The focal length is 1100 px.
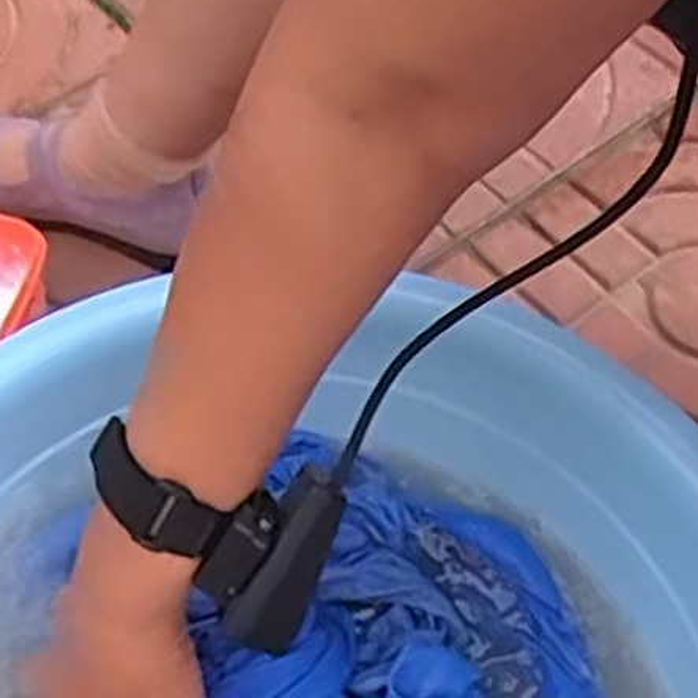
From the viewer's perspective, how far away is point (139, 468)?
38.6cm

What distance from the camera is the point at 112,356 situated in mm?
534

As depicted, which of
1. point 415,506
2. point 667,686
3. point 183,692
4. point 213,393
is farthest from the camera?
point 415,506

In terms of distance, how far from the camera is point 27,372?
1.685 ft

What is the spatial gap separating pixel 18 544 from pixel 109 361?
0.099 meters

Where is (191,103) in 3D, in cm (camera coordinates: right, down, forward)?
(-8.3, -13.0, 57.7)

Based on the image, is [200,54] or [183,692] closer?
[183,692]

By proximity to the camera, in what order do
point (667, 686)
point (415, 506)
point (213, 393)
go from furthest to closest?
1. point (415, 506)
2. point (667, 686)
3. point (213, 393)

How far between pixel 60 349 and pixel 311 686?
195 mm

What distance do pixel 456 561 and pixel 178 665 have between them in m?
0.175

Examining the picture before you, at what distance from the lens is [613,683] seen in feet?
1.694

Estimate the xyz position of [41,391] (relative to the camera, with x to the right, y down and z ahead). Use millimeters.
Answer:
(-147, 20, 520)

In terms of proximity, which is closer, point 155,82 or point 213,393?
point 213,393

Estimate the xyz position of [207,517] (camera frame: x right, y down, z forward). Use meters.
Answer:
(-0.051, 0.060, 0.390)

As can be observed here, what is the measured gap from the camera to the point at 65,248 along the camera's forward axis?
2.422 ft

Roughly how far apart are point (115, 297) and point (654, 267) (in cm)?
38.6

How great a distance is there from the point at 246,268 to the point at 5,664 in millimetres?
258

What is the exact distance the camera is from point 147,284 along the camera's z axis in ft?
1.751

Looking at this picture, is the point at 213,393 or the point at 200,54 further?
the point at 200,54

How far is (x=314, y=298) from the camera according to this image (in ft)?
1.162

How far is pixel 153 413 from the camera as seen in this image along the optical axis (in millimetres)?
374

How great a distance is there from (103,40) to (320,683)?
552 mm

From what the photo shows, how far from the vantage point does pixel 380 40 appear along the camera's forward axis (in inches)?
12.10
